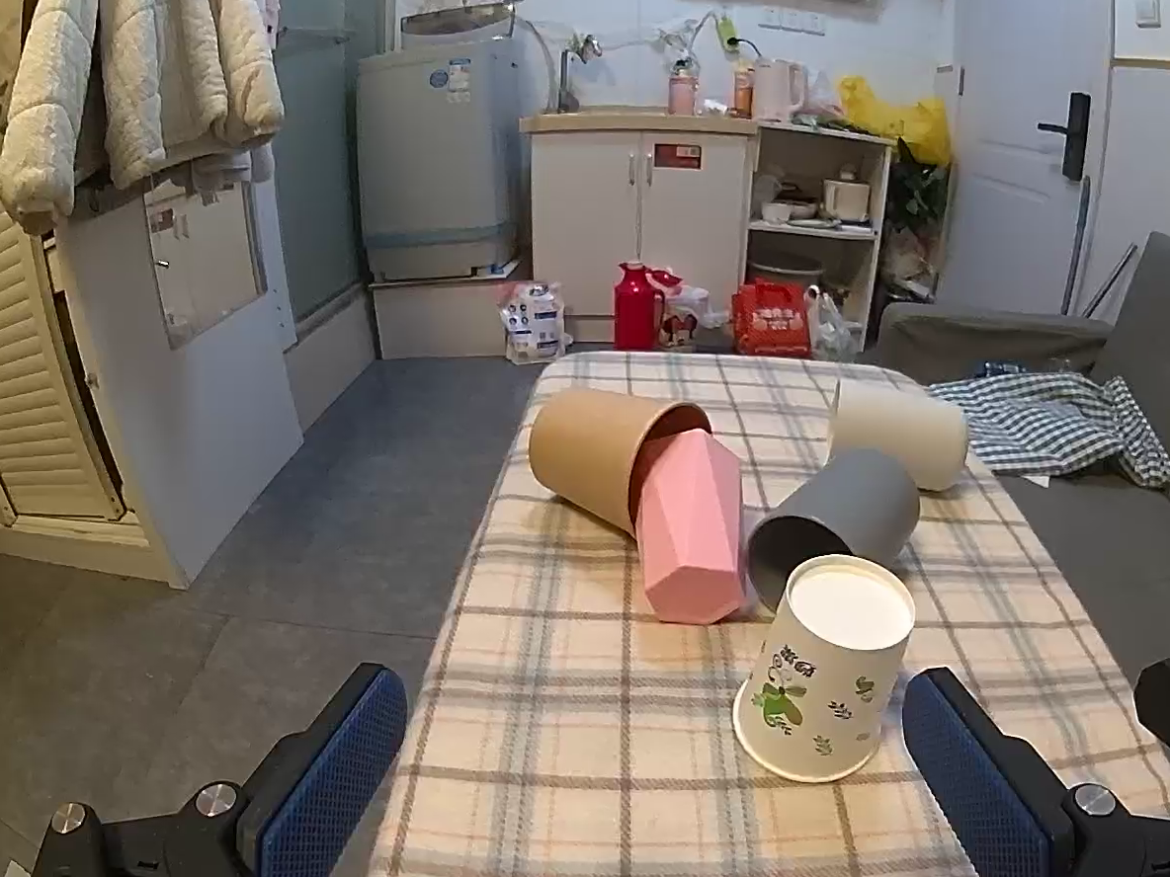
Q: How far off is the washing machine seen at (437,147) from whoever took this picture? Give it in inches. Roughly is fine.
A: I'd say 62 in.
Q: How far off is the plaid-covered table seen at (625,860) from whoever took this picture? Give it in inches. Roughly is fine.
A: I'd say 8 in.
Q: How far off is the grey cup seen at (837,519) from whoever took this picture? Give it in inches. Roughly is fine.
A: I'd say 11 in.
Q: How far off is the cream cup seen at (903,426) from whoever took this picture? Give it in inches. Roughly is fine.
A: I'd say 16 in.
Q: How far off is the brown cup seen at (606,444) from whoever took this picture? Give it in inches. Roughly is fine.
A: I'd say 13 in.
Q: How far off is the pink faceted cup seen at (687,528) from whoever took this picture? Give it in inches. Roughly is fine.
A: I'd say 12 in.
